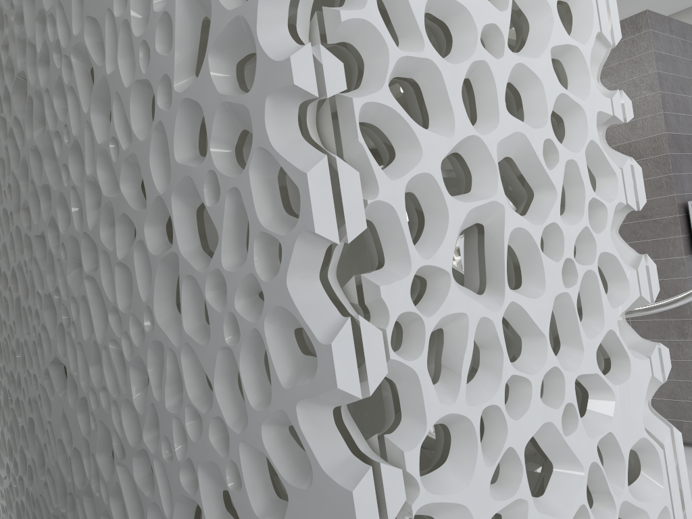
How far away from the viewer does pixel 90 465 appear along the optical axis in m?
2.44

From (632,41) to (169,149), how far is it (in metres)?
3.55

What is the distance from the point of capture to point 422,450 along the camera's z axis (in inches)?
93.3

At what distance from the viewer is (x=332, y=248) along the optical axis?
3.96 ft

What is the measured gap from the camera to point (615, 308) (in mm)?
1649

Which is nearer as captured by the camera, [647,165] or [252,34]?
[252,34]

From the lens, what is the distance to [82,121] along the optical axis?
198 centimetres

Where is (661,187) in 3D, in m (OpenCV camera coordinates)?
(2.04, -0.47, 3.87)

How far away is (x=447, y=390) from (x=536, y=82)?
83cm

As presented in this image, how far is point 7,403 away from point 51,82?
2515mm

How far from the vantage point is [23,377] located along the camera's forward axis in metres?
3.24

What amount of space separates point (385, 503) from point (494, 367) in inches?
15.2

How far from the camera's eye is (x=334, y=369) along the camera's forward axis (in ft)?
3.42

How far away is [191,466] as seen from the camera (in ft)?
5.39

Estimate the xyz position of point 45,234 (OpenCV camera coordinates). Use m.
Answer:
(-1.27, -0.10, 2.53)

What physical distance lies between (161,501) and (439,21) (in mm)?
1550

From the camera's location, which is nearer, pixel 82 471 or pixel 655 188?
pixel 82 471

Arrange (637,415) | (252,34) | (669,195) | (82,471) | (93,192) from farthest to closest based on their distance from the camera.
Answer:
(669,195) → (82,471) → (93,192) → (637,415) → (252,34)

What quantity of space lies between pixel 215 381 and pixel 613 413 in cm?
104

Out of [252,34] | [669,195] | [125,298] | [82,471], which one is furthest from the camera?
[669,195]

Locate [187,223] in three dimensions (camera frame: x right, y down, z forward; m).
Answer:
(-0.40, -0.09, 1.51)

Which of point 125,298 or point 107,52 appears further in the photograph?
point 125,298

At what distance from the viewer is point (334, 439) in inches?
44.4
